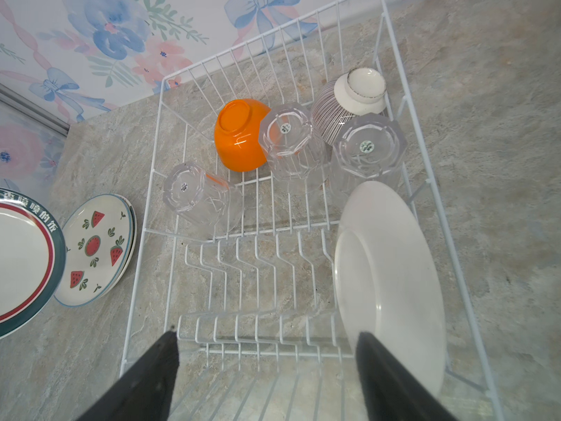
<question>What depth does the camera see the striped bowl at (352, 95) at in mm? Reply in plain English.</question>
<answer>Maybe 293 millimeters.</answer>
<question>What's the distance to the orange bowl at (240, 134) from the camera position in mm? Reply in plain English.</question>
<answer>About 345 millimeters.</answer>
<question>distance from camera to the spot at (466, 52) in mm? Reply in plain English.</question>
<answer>353 millimeters, roughly.</answer>
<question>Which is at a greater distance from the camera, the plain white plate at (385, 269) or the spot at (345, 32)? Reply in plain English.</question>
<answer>The spot at (345, 32) is the more distant one.</answer>
